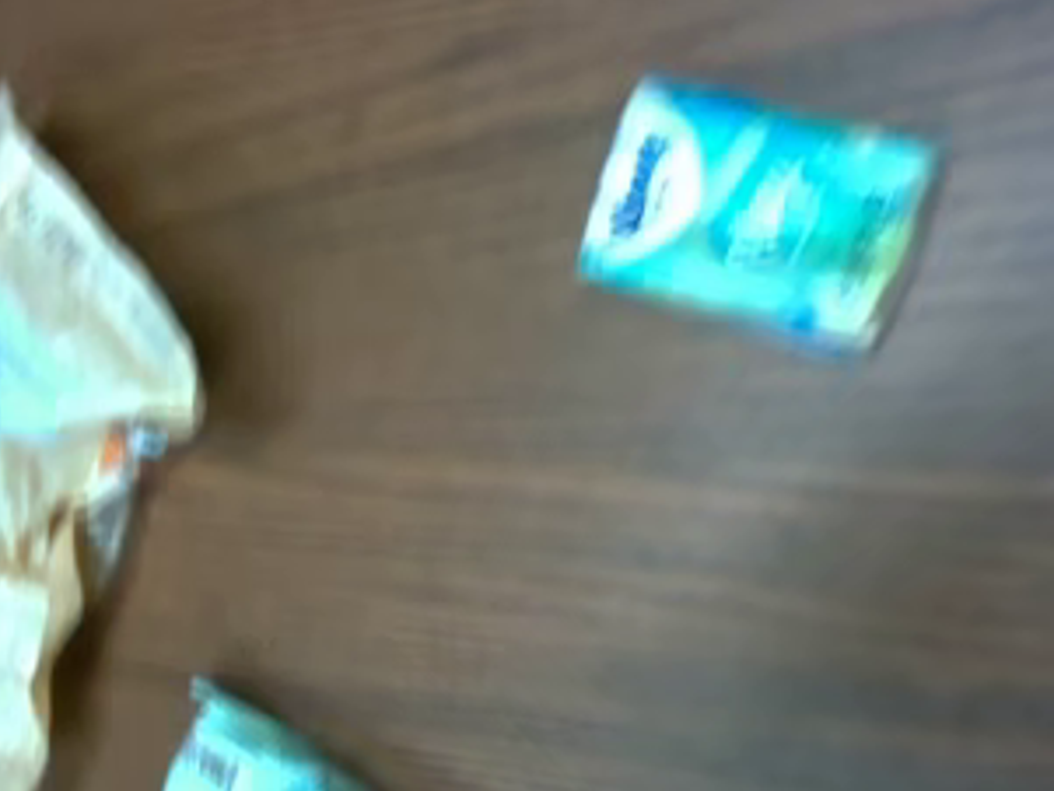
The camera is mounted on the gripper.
the teal packet at [754, 225] width across ... 5cm
the teal packet at [754, 225] len ... 7cm
